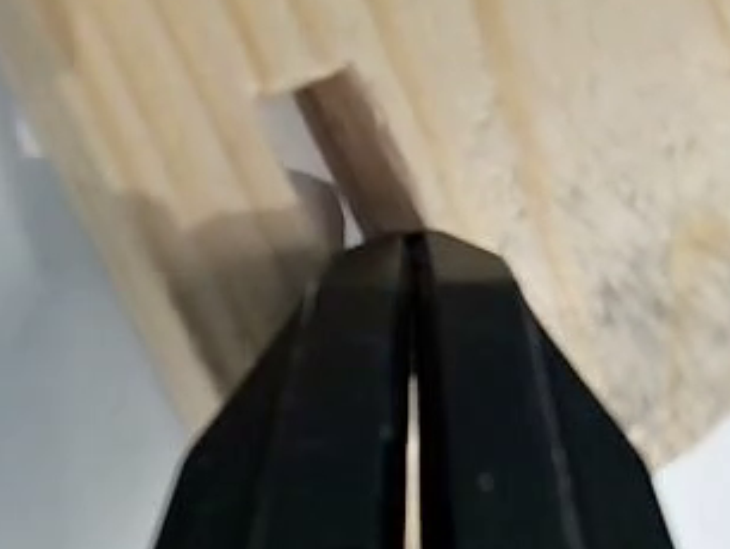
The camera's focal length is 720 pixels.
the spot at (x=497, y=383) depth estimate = 6.6 centimetres
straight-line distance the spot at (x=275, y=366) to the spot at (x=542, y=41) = 6.7 centimetres
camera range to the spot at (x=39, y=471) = 9.5 centimetres
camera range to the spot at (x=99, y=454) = 9.6 centimetres
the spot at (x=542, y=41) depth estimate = 10.8 centimetres
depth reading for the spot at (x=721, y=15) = 12.1 centimetres
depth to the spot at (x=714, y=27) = 12.0 centimetres
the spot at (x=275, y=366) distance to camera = 7.4 centimetres
